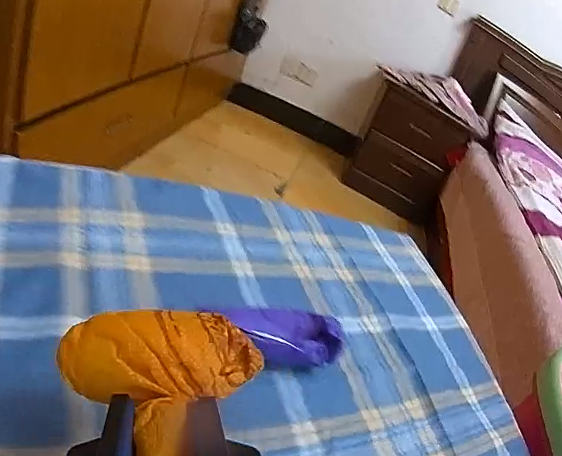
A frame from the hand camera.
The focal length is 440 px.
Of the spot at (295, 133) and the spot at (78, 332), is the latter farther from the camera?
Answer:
No
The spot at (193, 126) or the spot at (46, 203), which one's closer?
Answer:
spot at (46, 203)
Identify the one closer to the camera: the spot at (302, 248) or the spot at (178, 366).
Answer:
spot at (178, 366)
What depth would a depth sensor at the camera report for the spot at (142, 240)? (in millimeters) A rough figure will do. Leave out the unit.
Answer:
255
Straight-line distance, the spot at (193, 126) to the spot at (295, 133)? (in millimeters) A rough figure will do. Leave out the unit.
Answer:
585
